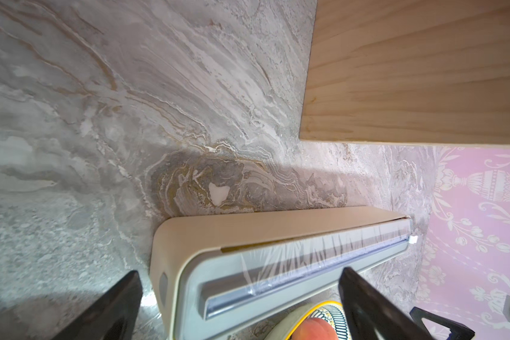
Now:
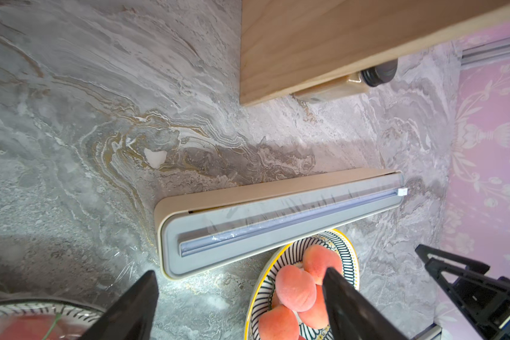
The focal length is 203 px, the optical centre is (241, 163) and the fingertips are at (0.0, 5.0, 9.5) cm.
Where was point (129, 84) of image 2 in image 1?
[205, 108]
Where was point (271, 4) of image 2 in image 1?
[363, 50]
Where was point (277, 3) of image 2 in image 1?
[374, 52]
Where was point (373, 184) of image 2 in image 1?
[390, 228]
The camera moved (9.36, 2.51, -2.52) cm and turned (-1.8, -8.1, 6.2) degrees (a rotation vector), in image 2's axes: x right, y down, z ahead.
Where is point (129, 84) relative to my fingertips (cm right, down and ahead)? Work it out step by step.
In image 1: (205, 108)
Lens distortion: small
With the camera's turn undone = (205, 108) rotated by (1.8, 8.1, -6.2) degrees = (228, 105)
Disparity in x = 228 - 129 = 99 px
Pixels from centre = 228 - 241 = -13 px
Depth = (focal length * move right - pixels from centre * move ahead) / disparity = (203 * 9.36 - (-13) * (-2.52)) / 99 = (1900.08 - 32.76) / 99 = 1867.32 / 99 = 18.9 cm
Right of the camera ≈ -10.5 cm
Down from the camera ≈ -7.0 cm
Offset = (right, down, depth) - fingertips = (-10.5, -7.0, 18.9) - (0.0, 5.0, 9.5) = (-10.5, -12.0, 9.4) cm
Between the fingers? no
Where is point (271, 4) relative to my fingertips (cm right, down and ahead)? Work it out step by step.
In image 1: (363, 50)
Lens distortion: small
With the camera's turn undone = (363, 50) rotated by (1.8, 8.1, -6.2) degrees = (393, 14)
Disparity in x = 393 - 271 = 122 px
Pixels from centre = 393 - 241 = 152 px
Depth = (focal length * move right - pixels from centre * move ahead) / disparity = (203 * 9.36 - 152 * (-2.52)) / 122 = (1900.08 - (-383.04)) / 122 = 2283.12 / 122 = 18.7 cm
Right of the camera ≈ 2.7 cm
Down from the camera ≈ -13.8 cm
Offset = (right, down, depth) - fingertips = (2.7, -13.8, 18.7) - (0.0, 5.0, 9.5) = (2.7, -18.8, 9.2) cm
Between the fingers? no
